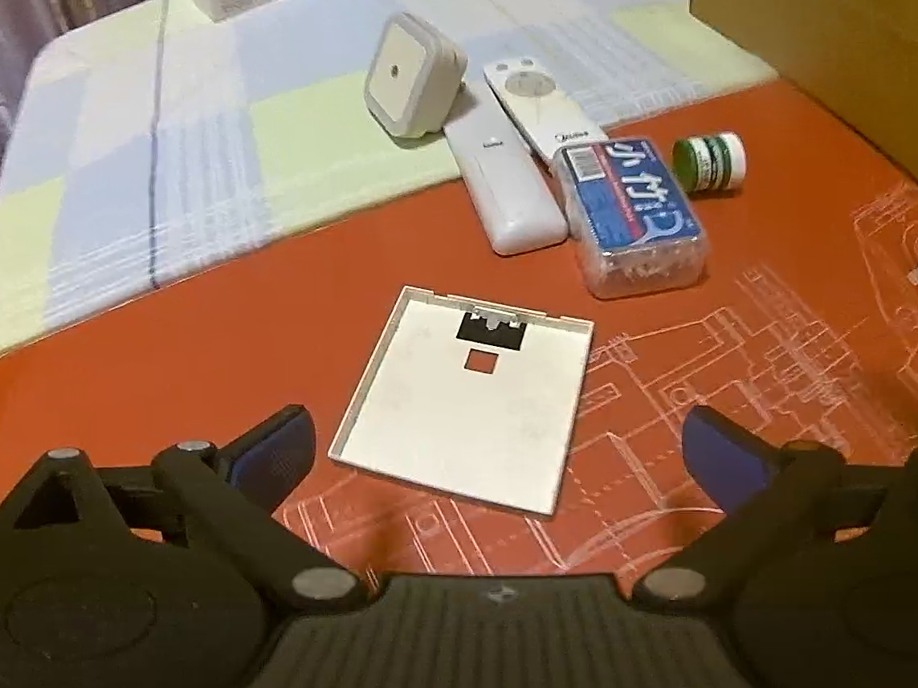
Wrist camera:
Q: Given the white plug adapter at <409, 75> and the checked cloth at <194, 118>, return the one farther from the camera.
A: The checked cloth.
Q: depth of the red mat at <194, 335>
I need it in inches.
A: 10.3 inches.
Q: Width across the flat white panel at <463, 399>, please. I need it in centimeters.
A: 8.9 centimeters.
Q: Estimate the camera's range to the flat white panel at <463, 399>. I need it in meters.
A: 0.240 meters.
